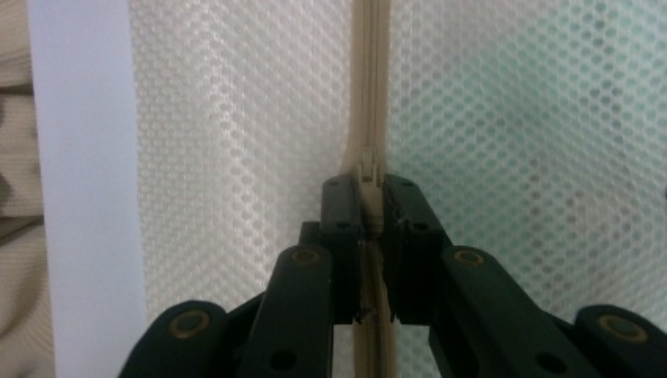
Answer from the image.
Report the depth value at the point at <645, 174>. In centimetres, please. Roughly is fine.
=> 11 cm.
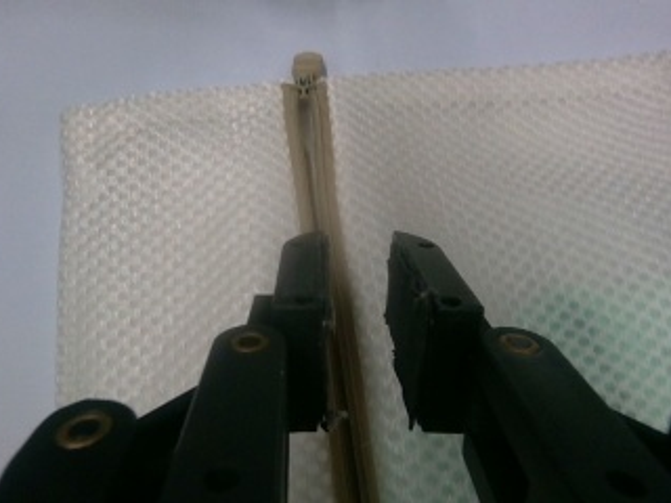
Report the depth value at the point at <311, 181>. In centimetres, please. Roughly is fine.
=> 15 cm.
